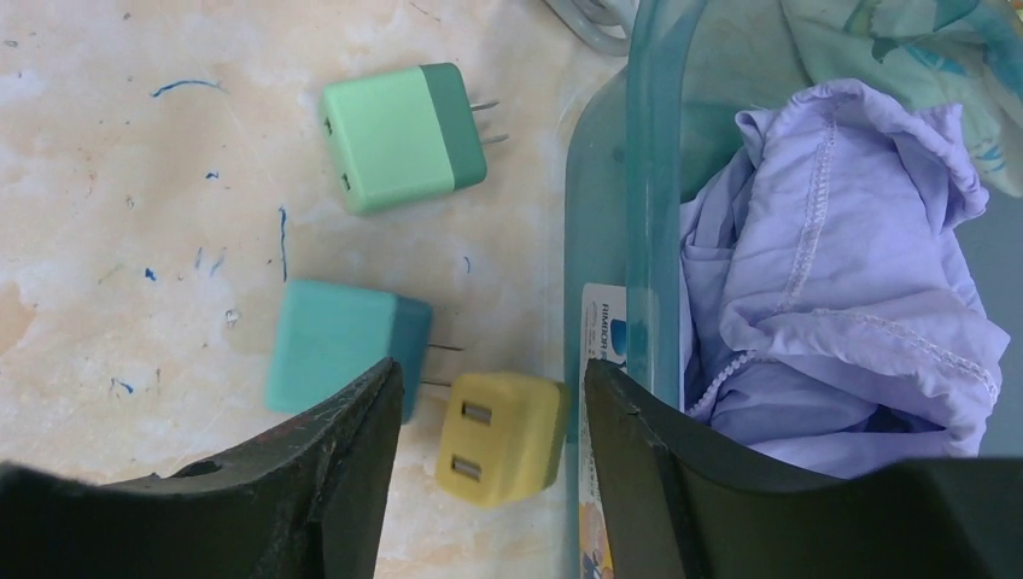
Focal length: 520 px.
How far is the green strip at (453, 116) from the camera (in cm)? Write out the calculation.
Actual size ~ 3.9 cm
Opposite edges: (439, 65), (473, 183)
Size in pixels = sqrt((473 - 439)**2 + (183 - 65)**2) = 123 px
Distance from the camera = focal length * actual size / size in pixels = 520 * 3.9 / 123 = 16.5 cm
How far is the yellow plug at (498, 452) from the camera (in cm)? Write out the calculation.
Actual size ~ 4.4 cm
Opposite edges: (488, 506), (515, 373)
Size in pixels = sqrt((515 - 488)**2 + (506 - 373)**2) = 136 px
Distance from the camera = focal length * actual size / size in pixels = 520 * 4.4 / 136 = 16.8 cm
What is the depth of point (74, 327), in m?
0.15
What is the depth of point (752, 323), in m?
0.20
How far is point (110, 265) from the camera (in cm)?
15.2
